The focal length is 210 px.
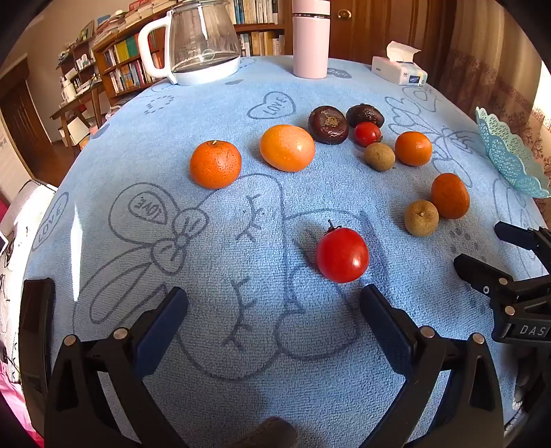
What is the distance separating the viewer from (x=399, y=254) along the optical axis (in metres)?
0.119

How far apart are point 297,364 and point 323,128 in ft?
0.600

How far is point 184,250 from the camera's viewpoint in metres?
0.124

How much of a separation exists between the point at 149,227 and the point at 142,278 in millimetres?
39

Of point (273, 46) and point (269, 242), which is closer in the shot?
point (269, 242)

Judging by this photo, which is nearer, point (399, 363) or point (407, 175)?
point (399, 363)

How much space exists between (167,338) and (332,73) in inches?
18.49

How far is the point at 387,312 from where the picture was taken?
76 millimetres

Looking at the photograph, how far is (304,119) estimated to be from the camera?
215mm

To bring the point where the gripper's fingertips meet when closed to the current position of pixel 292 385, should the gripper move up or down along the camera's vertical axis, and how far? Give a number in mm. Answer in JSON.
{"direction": "down", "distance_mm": 41}

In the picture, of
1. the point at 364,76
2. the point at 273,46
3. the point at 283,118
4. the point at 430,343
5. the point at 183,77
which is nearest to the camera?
the point at 430,343

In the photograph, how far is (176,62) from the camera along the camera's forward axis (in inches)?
10.99

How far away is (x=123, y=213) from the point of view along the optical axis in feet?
0.467

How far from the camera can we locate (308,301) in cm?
10.5

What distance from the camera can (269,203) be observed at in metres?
0.146

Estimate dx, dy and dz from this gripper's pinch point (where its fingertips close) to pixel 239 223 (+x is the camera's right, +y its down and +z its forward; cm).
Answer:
(-2.2, -3.7, 0.7)

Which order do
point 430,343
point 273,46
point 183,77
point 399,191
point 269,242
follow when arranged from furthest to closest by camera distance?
point 273,46, point 183,77, point 399,191, point 269,242, point 430,343

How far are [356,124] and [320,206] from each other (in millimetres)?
118

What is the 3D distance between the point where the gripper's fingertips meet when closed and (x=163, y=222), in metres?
0.088

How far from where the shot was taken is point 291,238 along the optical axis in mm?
129

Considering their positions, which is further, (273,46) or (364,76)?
(273,46)

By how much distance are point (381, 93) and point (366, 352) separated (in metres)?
0.376

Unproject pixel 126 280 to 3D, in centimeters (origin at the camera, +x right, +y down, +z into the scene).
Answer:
(-9.5, 3.5, 11.1)

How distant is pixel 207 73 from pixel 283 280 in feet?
1.262

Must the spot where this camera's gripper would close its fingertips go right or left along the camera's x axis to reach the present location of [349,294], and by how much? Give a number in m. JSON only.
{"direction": "right", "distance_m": 0.042}

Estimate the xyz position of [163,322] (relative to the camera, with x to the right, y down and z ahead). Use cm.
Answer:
(-4.8, 4.1, 7.6)

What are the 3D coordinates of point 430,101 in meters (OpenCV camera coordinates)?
(0.326, -0.261, 0.288)
